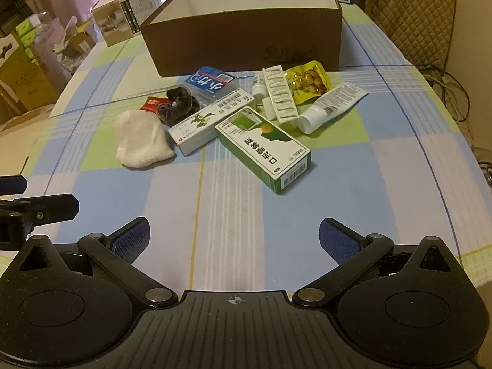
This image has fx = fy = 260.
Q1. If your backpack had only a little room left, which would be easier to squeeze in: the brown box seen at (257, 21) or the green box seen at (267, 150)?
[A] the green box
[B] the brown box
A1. [A] the green box

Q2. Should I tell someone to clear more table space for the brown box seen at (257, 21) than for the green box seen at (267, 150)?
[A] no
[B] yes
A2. [B] yes

